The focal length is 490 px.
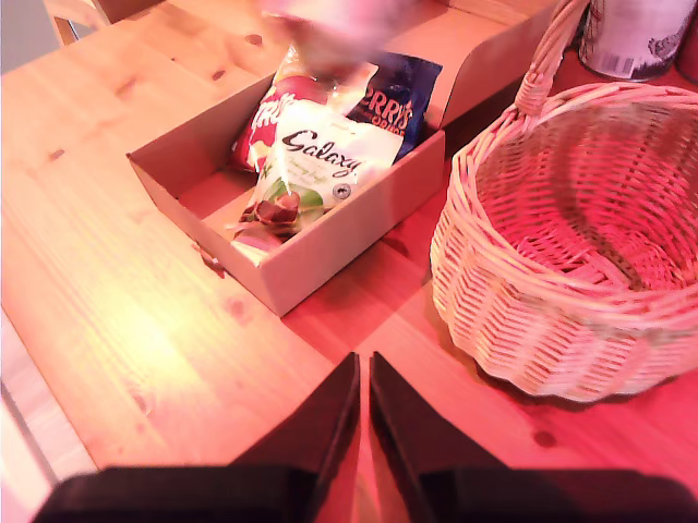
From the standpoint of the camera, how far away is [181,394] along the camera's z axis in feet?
1.176

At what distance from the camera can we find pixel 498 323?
0.280 metres

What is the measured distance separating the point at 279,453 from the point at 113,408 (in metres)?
0.327

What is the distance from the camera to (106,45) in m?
0.701

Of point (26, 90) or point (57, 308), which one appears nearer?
point (57, 308)

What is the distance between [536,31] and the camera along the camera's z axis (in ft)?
1.563

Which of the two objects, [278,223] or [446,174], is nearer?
[278,223]

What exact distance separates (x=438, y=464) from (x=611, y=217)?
1.279 ft

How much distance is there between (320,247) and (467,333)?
0.124 m

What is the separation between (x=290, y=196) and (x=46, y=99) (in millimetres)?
435

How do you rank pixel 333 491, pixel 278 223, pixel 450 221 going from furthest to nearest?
pixel 278 223
pixel 450 221
pixel 333 491

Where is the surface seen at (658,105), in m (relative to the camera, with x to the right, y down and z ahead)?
(0.206, -0.109, 0.338)

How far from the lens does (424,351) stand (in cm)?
36.1

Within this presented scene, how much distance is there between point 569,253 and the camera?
1.303ft

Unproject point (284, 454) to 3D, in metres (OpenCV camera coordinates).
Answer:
(-0.012, 0.031, 0.082)

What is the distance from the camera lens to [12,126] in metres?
0.592

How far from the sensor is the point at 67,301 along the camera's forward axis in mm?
421

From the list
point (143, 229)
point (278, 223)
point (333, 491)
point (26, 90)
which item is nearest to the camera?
point (333, 491)

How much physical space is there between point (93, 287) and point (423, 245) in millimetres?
287

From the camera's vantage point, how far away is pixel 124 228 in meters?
0.468

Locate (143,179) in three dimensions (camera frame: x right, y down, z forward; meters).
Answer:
(-0.190, -0.076, 0.443)

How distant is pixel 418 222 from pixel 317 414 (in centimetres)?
35.6
